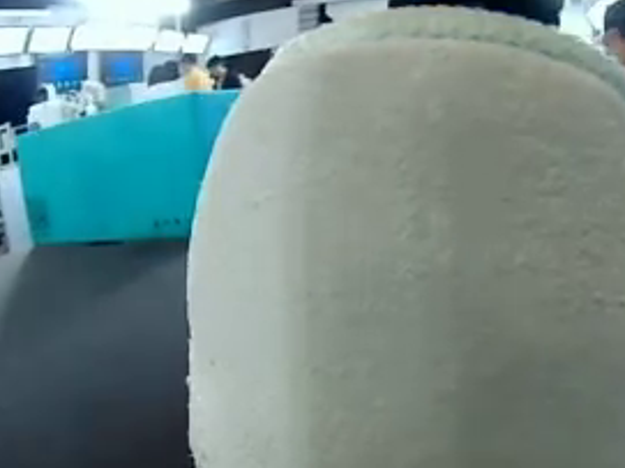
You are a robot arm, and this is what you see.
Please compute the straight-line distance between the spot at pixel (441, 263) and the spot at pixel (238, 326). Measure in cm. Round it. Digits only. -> 2
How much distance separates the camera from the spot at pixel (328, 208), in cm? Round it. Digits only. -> 5
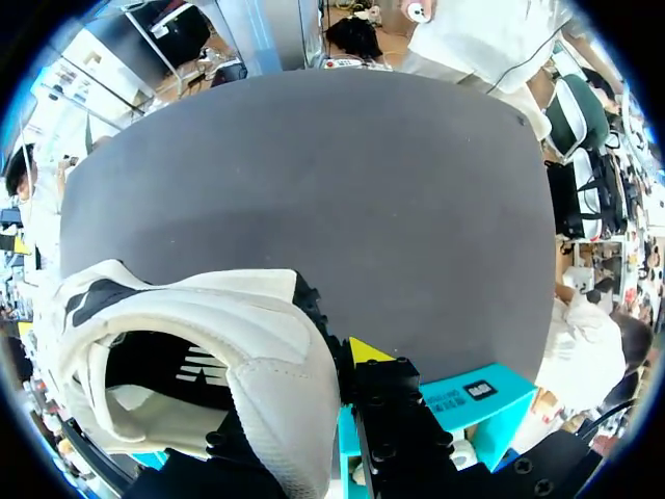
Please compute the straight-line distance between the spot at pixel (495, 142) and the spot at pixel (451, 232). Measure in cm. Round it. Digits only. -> 26
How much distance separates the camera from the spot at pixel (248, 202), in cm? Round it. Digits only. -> 34
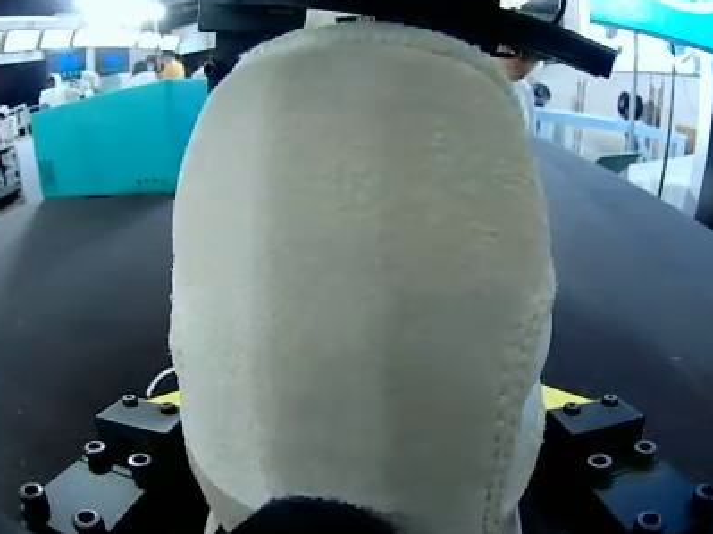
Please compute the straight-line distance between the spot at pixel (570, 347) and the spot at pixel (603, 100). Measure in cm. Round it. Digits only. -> 471
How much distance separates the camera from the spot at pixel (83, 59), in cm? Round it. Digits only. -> 420
